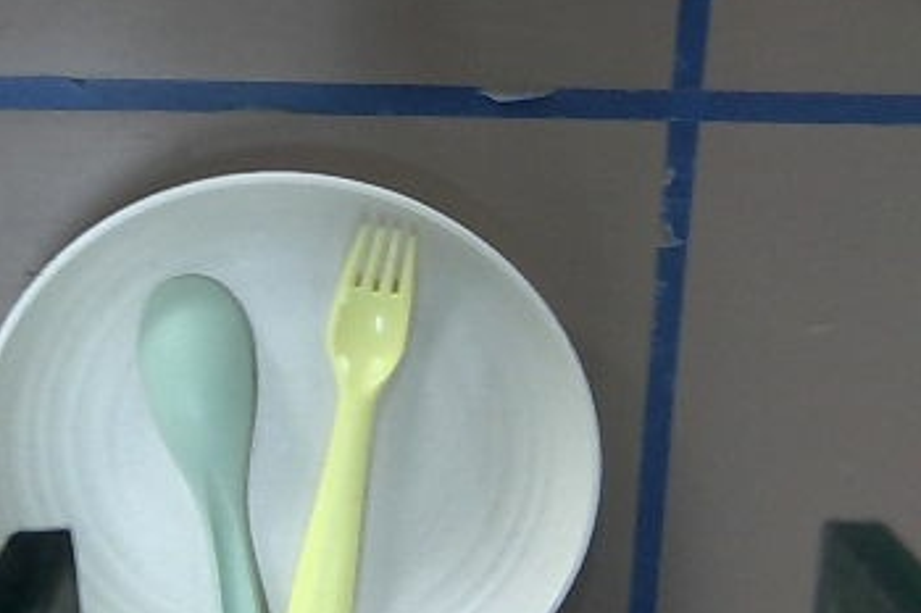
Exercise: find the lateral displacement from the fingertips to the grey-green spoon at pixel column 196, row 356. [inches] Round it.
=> For the grey-green spoon at pixel column 196, row 356: 3in left.
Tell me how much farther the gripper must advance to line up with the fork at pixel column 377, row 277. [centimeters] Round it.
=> That'd be 23cm.
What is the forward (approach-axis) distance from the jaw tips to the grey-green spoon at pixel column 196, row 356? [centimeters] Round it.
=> Looks like 22cm.
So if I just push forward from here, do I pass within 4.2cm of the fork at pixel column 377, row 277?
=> yes
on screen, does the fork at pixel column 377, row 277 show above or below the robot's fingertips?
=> The fork at pixel column 377, row 277 appears above the robot's fingertips in the picture.
